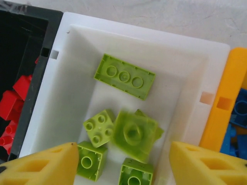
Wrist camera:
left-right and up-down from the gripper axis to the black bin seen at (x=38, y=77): left by 2.7 inches, up by 1.2 inches
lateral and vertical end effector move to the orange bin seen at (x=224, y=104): right by 2.4 inches, up by 1.0 inches
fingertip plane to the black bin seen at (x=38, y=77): 1.8 inches
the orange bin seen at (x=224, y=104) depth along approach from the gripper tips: 0.4 inches
